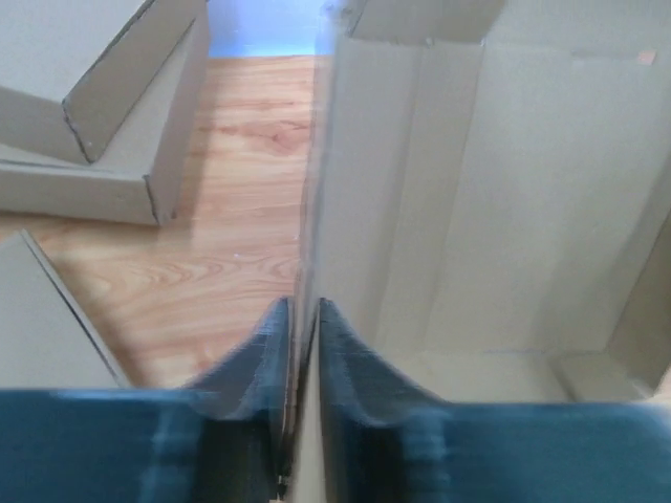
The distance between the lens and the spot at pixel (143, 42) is 35 cm.
